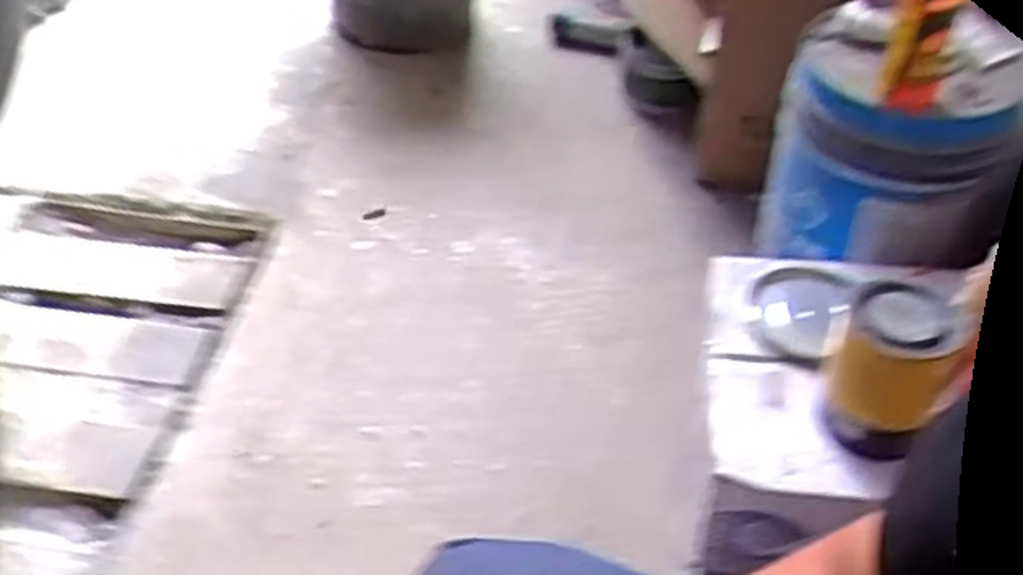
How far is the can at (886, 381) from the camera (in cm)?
100.3
